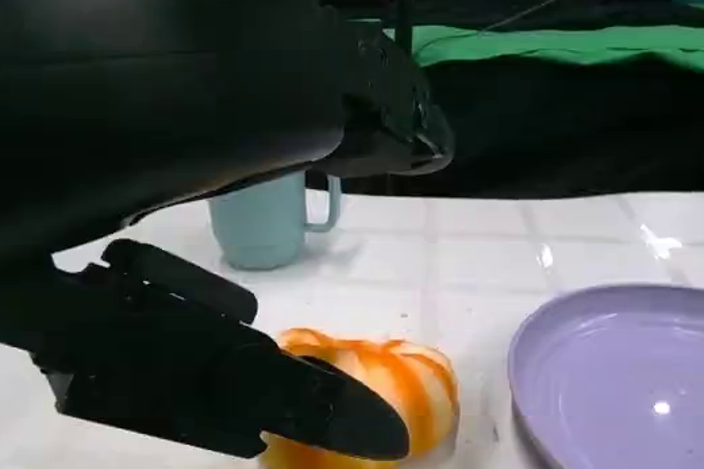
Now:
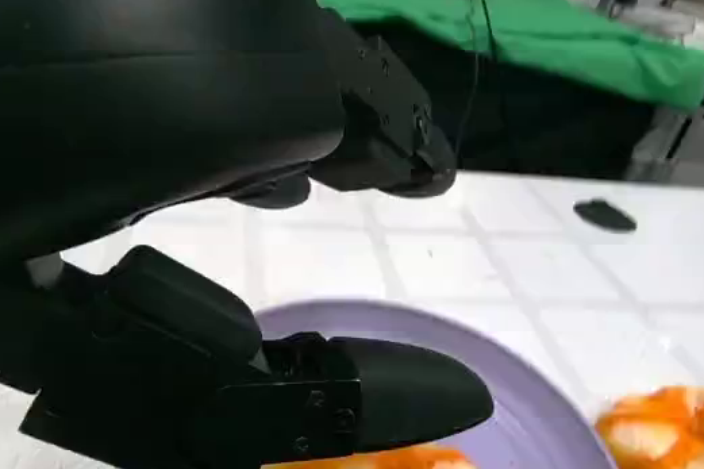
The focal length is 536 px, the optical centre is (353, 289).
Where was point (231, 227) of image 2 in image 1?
[517, 239]
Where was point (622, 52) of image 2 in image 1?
out of view
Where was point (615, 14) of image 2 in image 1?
out of view
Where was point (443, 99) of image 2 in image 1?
[695, 128]
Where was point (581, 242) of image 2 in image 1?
out of view
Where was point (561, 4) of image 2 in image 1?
out of view
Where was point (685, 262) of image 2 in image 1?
out of view
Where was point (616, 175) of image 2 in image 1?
out of view
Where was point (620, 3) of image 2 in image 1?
out of view
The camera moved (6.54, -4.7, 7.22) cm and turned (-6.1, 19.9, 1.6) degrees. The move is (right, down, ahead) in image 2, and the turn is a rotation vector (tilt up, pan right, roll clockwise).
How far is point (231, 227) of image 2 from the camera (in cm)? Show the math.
In image 1: (517, 239)
Lens distortion: small
With the camera's turn undone = (517, 239) rotated by (6.1, -19.9, -1.6) degrees = (325, 182)
Shift in x = 325 − 231 = 94 px
Pixels from centre = 325 − 353 = -28 px
Depth = (focal length × move right − pixels from centre × move ahead) ÷ shift = (536 × 6.54 − (-28) × 7.22) ÷ 94 = (3505.44 − (-202.16)) ÷ 94 = 3707.6 ÷ 94 = 39.4 cm
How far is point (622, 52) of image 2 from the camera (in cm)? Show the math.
In image 1: out of view, so can't triangulate
Depth ≈ 69.9 cm
